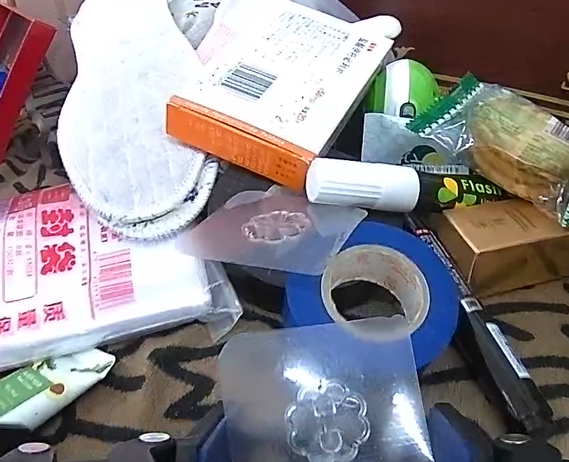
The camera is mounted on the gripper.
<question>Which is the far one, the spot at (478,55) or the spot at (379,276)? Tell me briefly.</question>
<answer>The spot at (478,55) is the farther one.</answer>
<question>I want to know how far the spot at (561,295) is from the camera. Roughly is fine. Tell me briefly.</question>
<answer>About 205 mm.</answer>
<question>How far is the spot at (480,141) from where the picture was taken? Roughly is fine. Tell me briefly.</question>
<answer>Estimated at 221 mm.</answer>
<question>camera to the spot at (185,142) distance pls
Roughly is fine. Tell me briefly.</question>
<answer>Somewhere near 238 mm.</answer>
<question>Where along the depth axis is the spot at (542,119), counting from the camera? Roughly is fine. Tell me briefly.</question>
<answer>About 228 mm from the camera.</answer>
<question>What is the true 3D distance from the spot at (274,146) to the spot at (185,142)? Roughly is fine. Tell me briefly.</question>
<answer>46 mm or so.</answer>
